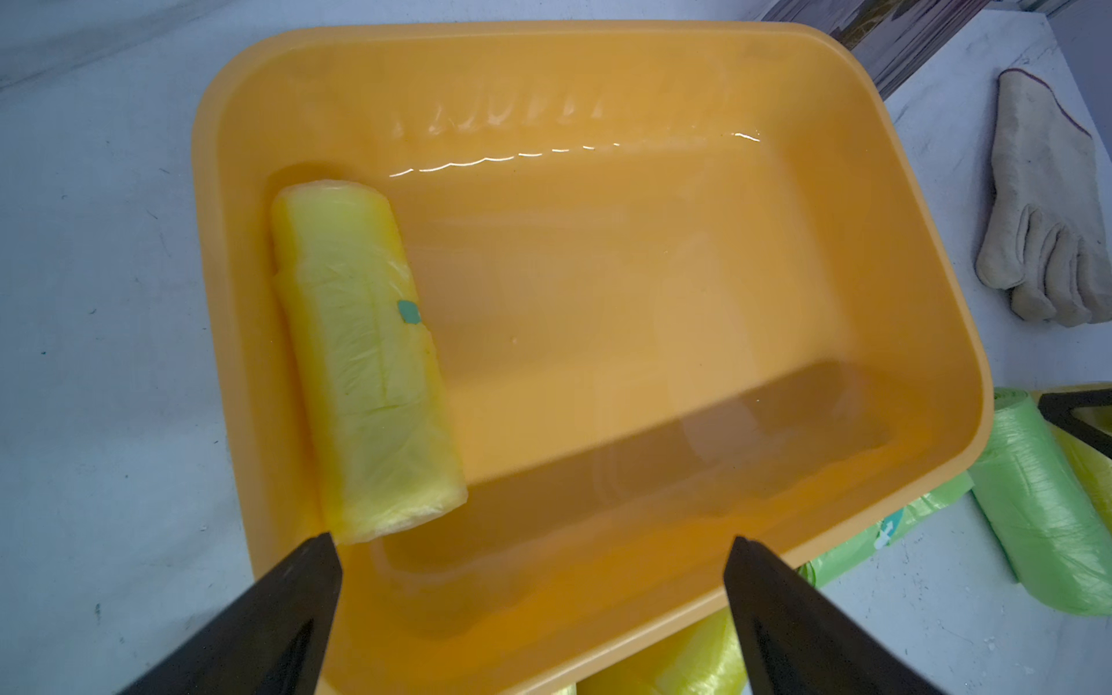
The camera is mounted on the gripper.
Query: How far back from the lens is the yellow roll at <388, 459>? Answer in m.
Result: About 0.147 m.
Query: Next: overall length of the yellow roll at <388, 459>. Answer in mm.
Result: About 136 mm.
